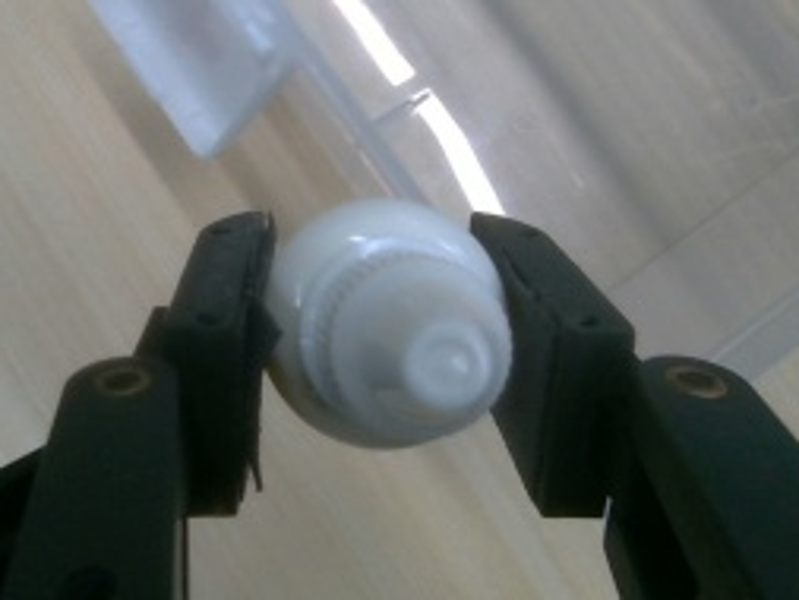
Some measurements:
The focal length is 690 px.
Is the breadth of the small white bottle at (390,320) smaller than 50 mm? Yes
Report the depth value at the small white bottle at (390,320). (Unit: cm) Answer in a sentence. Relative to the camera, the small white bottle at (390,320) sits at a depth of 7.3 cm.
